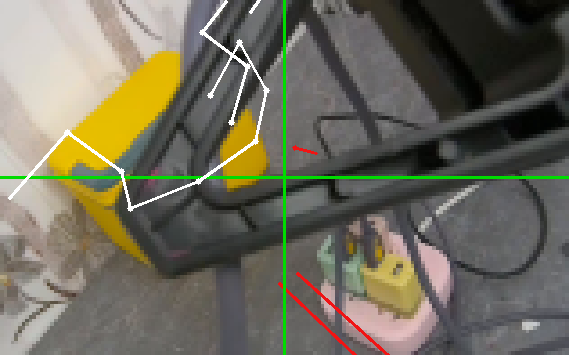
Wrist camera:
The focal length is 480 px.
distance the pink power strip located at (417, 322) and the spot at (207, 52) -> approx. 0.372 meters
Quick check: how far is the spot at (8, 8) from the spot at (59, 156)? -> approx. 0.170 meters
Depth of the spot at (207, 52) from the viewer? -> approx. 0.079 meters
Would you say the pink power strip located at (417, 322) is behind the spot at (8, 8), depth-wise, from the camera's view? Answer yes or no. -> no
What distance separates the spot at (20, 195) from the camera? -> approx. 0.569 meters
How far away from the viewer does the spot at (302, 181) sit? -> approx. 0.080 meters
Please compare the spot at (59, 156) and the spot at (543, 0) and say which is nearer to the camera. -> the spot at (543, 0)
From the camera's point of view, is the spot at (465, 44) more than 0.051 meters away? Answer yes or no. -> yes
